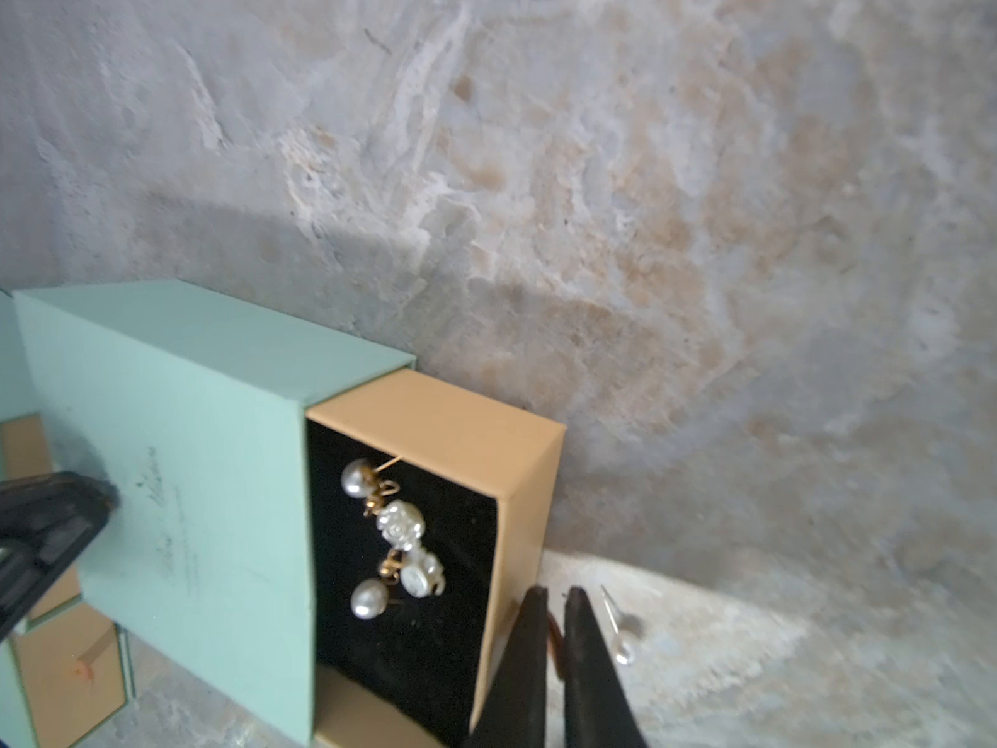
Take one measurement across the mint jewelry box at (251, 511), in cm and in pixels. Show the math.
True size ≈ 9.8 cm
Edge pixels: (199, 676), (311, 324)
Size in the image = √((311 - 199)² + (676 - 324)²) = 369 px
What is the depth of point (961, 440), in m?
0.078
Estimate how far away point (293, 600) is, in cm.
9.6
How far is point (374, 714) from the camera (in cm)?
11.1
